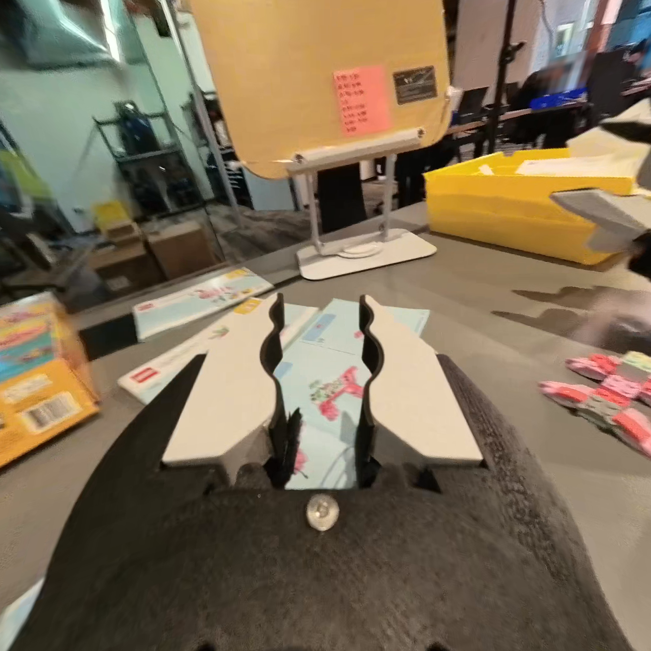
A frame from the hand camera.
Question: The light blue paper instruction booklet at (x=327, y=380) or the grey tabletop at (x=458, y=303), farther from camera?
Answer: The grey tabletop

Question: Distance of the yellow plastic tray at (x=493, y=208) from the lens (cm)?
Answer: Approximately 40.9 centimetres

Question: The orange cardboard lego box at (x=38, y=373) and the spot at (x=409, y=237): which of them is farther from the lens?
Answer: The spot at (x=409, y=237)

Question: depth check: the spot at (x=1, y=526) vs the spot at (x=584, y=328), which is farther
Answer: The spot at (x=584, y=328)

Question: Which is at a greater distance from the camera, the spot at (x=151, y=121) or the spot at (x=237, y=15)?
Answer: The spot at (x=151, y=121)

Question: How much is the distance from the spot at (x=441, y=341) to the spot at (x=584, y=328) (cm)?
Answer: Approximately 12.9 centimetres

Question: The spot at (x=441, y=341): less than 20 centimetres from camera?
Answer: Nope

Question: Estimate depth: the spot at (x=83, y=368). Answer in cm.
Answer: Approximately 29.9 centimetres

